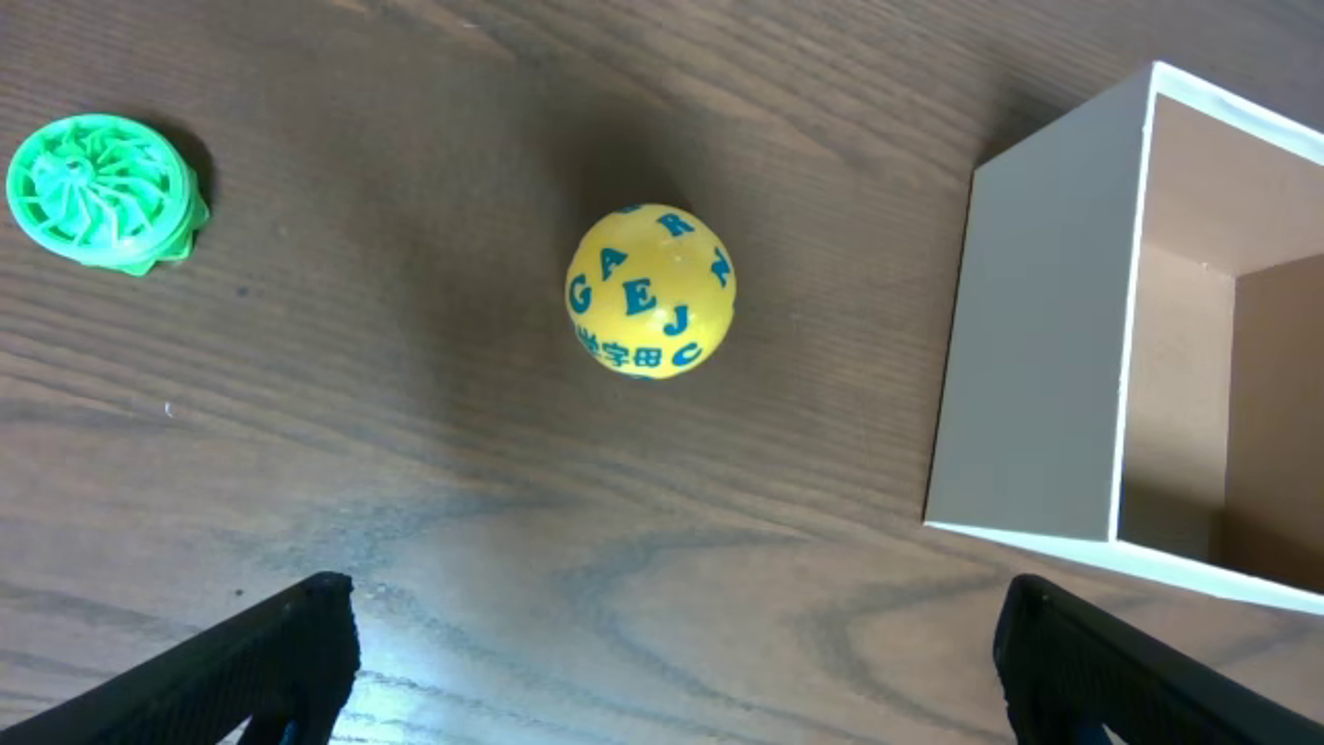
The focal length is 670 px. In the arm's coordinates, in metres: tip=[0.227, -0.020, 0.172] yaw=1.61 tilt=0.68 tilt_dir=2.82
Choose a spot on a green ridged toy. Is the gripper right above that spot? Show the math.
Green ridged toy: at (104, 195)
Going straight down, the gripper lands at: (537, 530)
Gap right in the image ≈ -0.152 m
Gap up in the image ≈ 0.112 m
Image right, in the arm's axes = (cos(yaw), sin(yaw)) = (cos(1.61), sin(1.61)) = (-0.039, 0.999)
Image up, in the arm's axes = (-sin(yaw), cos(yaw)) = (-0.999, -0.039)
Move = gap right * image right + gap up * image up = -0.152 * (-0.039, 0.999) + 0.112 * (-0.999, -0.039) = (-0.106, -0.156) m
New position = tip + move = (0.227, -0.020) + (-0.106, -0.156) = (0.121, -0.176) m
Distance to move = sqrt((-0.106)^2 + (-0.156)^2) = 0.189 m
Lined up (within 0.02 m)? 0.189 >= 0.02, so no
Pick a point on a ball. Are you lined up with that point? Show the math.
Ball: at (650, 278)
Going straight down, the gripper lands at: (537, 530)
Gap right in the image ≈ 0.028 m
Gap up in the image ≈ 0.088 m
Image right, in the arm's axes = (cos(yaw), sin(yaw)) = (cos(1.61), sin(1.61)) = (-0.039, 0.999)
Image up, in the arm's axes = (-sin(yaw), cos(yaw)) = (-0.999, -0.039)
Move = gap right * image right + gap up * image up = 0.028 * (-0.039, 0.999) + 0.088 * (-0.999, -0.039) = (-0.089, 0.025) m
New position = tip + move = (0.227, -0.020) + (-0.089, 0.025) = (0.138, 0.005) m
Distance to move = sqrt((-0.089)^2 + 0.025^2) = 0.092 m
Lined up (within 0.02 m)? 0.092 >= 0.02, so no
